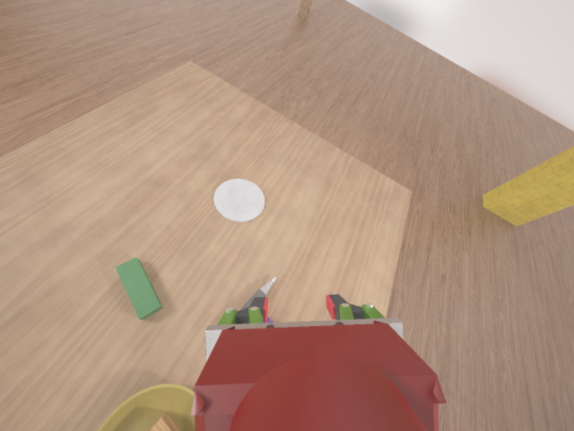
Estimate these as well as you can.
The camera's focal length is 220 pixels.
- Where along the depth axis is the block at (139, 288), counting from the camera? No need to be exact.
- About 300 millimetres
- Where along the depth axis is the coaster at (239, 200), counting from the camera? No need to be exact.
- About 421 millimetres
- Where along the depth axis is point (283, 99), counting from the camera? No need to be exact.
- About 1767 millimetres
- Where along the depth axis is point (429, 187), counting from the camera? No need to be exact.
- About 1726 millimetres
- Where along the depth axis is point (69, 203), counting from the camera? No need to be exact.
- About 344 millimetres
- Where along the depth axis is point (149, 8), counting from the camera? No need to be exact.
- About 1868 millimetres
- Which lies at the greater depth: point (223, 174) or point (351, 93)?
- Point (351, 93)
